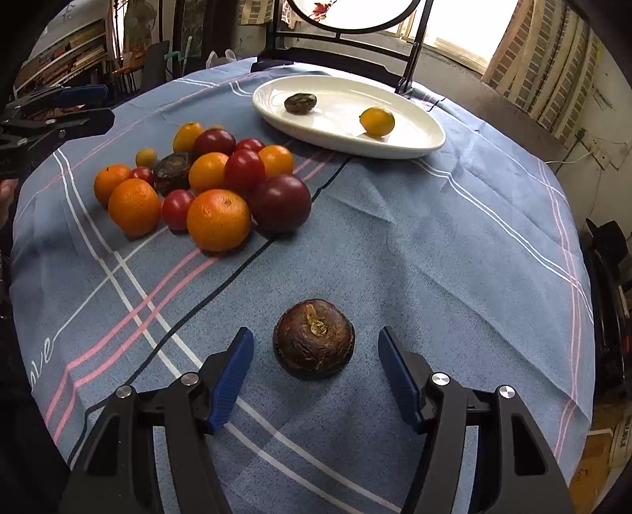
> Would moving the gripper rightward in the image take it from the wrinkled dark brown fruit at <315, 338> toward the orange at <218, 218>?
no
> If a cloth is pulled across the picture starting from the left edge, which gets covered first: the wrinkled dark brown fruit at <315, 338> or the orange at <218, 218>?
the orange
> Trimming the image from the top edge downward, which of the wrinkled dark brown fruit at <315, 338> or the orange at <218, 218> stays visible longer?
the wrinkled dark brown fruit
